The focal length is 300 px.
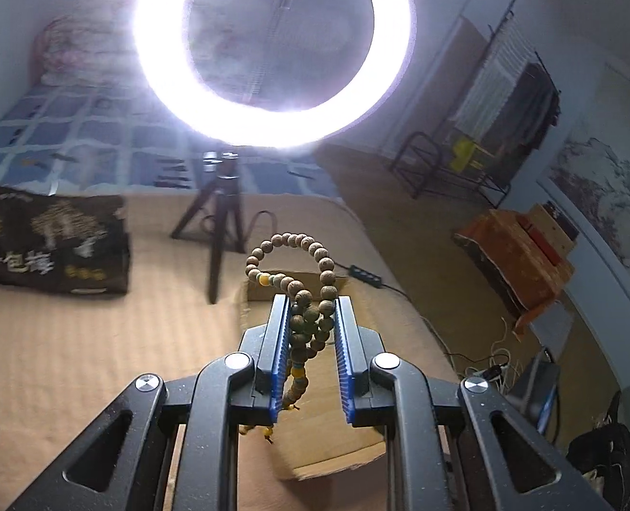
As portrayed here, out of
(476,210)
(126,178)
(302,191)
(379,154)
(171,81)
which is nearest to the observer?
(171,81)

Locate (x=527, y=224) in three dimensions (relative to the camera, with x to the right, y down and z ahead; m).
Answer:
(1.377, -0.168, 1.539)

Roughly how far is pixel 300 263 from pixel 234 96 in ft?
1.059

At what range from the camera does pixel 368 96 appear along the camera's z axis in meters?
0.274

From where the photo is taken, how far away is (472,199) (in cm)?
250.7

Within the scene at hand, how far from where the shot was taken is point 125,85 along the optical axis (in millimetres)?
712

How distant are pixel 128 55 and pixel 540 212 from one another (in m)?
2.243

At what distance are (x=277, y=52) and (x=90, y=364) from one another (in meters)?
0.391

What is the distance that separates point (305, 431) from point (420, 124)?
7.625ft

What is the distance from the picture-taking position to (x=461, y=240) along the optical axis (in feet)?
5.397

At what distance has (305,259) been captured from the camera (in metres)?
0.533

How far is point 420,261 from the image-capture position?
4.461ft

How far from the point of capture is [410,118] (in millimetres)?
1994

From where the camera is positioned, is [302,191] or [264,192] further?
[302,191]

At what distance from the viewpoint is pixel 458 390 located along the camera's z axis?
69 millimetres

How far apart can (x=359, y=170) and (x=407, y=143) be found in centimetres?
41.8

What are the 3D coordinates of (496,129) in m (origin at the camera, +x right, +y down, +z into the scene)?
(1.397, -0.926, 1.793)

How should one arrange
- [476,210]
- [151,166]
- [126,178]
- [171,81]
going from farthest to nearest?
1. [476,210]
2. [151,166]
3. [126,178]
4. [171,81]

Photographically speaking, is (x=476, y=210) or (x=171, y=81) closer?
(x=171, y=81)

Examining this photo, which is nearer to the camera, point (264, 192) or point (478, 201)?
point (264, 192)

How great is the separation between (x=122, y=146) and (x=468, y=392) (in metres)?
0.720

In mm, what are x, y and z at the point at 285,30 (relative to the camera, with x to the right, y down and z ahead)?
(-27, -206, 212)

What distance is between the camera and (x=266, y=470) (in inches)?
10.31
